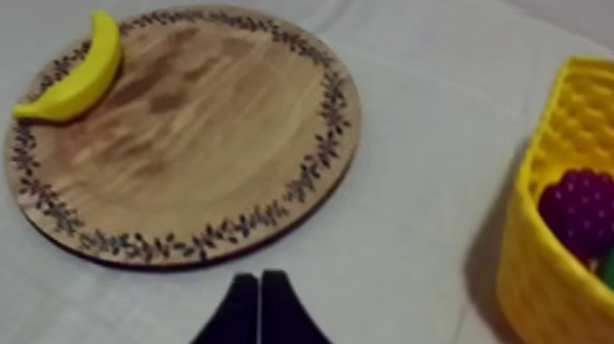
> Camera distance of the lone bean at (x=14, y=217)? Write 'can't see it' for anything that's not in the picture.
can't see it
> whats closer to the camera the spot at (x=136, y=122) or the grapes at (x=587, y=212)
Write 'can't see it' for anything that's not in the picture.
The grapes at (x=587, y=212)
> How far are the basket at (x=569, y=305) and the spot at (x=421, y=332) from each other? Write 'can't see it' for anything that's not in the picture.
Approx. 102 mm
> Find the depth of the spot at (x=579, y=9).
Approx. 547 mm
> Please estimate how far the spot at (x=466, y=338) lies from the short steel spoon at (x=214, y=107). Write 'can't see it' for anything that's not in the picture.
can't see it
